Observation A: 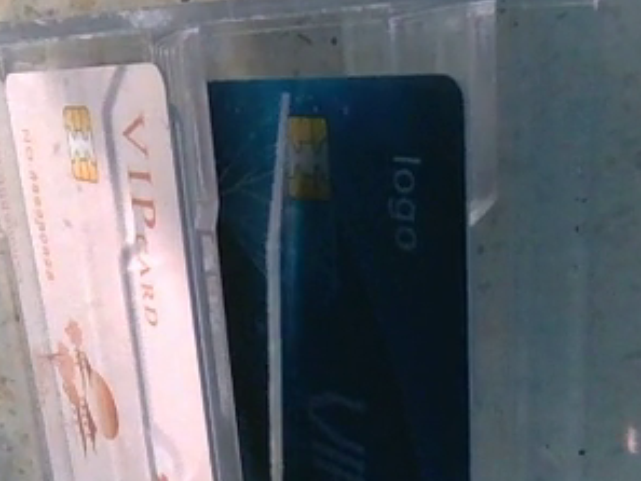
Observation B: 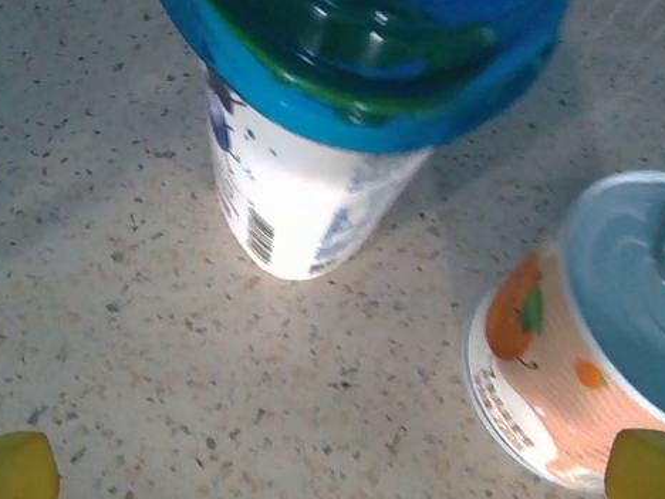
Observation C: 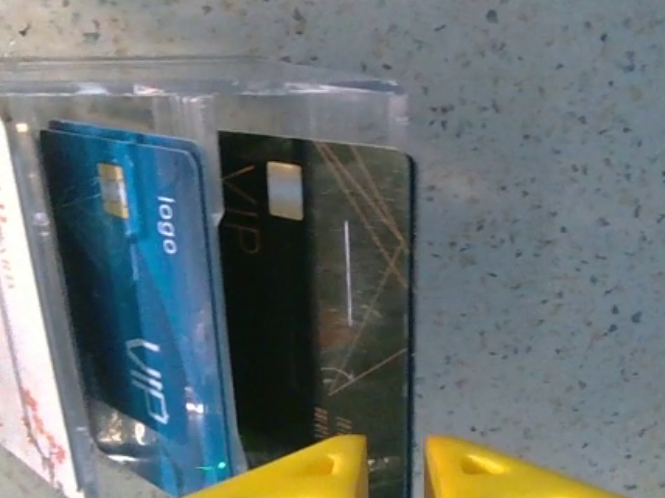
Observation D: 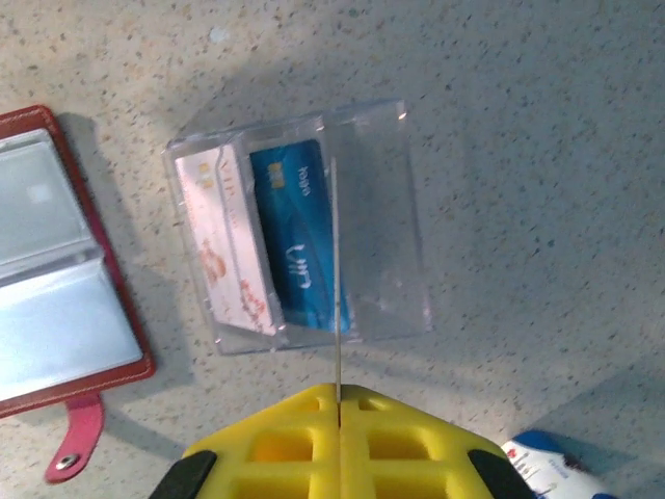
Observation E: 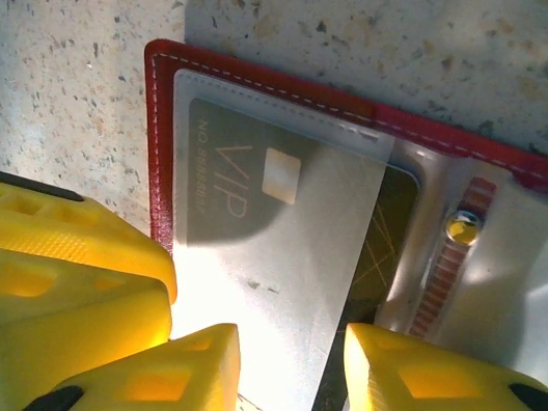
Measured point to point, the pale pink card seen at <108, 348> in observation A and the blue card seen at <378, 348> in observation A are 0.05 m apart.
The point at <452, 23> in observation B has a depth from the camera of 0.10 m.
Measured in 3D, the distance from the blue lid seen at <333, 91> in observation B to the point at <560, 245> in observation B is 0.08 m.
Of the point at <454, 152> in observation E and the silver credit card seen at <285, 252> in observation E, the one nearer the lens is the point at <454, 152> in observation E.
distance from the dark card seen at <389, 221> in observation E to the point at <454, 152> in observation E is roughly 0.02 m
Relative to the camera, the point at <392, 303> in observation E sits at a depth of 0.08 m.
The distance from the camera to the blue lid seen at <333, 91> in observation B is 0.09 m.
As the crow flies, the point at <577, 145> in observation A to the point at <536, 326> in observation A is 0.03 m.
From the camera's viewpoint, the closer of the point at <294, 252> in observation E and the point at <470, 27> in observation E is the point at <470, 27> in observation E.
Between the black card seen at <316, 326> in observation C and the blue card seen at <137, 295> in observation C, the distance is 0.04 m.
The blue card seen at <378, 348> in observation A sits 0.11 m from the camera.
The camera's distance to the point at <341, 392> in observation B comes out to 0.17 m.
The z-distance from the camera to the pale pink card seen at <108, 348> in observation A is 0.14 m.
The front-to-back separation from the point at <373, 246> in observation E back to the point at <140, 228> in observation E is 0.06 m.
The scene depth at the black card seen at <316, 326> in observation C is 0.13 m.
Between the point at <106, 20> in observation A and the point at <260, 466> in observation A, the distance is 0.08 m.
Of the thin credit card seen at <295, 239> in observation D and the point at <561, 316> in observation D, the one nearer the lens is the thin credit card seen at <295, 239> in observation D.
